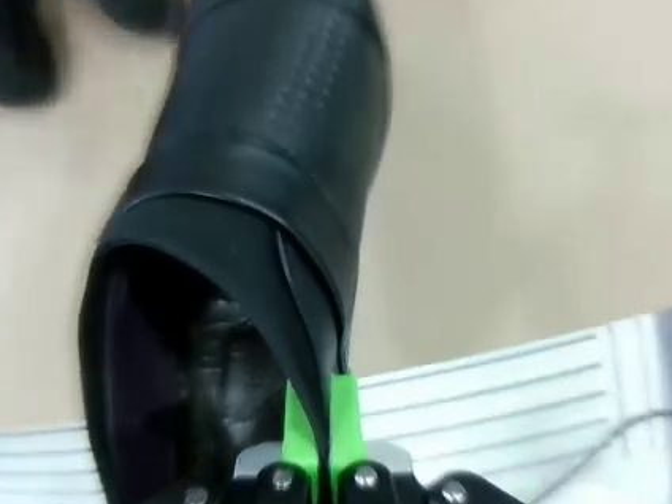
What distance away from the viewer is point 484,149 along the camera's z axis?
0.392 meters

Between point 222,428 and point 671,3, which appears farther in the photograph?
point 671,3

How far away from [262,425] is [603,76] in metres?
0.344

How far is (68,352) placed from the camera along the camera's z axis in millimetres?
486

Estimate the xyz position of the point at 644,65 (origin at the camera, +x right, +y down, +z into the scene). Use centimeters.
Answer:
(22.2, -13.3, 35.9)

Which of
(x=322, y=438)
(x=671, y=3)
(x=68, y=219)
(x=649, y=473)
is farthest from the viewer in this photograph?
(x=649, y=473)

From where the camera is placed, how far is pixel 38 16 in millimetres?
429

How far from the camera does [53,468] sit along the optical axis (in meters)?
0.681

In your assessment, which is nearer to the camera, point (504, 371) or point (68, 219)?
point (68, 219)

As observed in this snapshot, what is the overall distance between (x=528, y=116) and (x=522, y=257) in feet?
0.326

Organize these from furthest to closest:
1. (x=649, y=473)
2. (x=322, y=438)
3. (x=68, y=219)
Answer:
(x=649, y=473) > (x=68, y=219) > (x=322, y=438)

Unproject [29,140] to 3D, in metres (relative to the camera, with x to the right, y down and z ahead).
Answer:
(-0.279, -0.102, 0.469)

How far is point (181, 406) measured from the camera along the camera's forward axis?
0.158 metres

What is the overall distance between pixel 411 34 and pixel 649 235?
0.224 metres

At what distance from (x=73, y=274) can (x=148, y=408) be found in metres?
0.369

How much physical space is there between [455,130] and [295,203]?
0.943 feet

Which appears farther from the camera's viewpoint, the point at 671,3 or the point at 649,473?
the point at 649,473

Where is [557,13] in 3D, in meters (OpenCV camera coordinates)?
(0.159, -0.169, 0.368)

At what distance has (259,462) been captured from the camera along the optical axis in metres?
0.112

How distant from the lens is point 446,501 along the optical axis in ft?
0.317

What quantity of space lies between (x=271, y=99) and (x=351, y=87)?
0.102 ft

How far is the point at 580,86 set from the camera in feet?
1.219

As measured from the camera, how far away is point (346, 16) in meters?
0.176
